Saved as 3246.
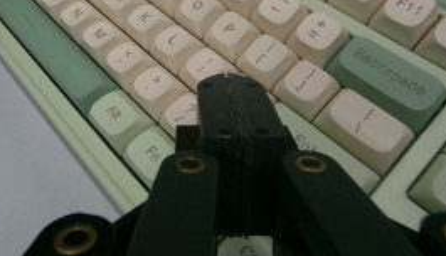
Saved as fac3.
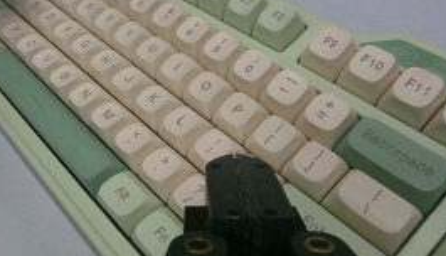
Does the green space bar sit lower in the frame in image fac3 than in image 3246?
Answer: yes
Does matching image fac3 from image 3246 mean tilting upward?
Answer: yes
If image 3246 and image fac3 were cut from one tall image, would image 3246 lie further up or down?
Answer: down
